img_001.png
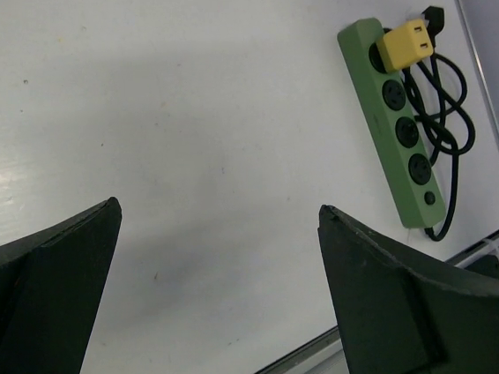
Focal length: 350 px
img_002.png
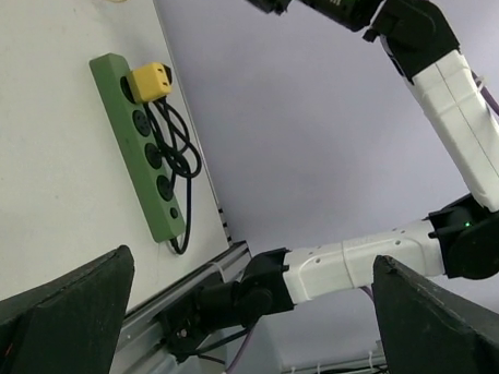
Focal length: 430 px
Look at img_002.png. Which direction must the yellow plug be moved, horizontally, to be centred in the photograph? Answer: right
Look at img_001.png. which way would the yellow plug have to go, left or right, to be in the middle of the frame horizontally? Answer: left
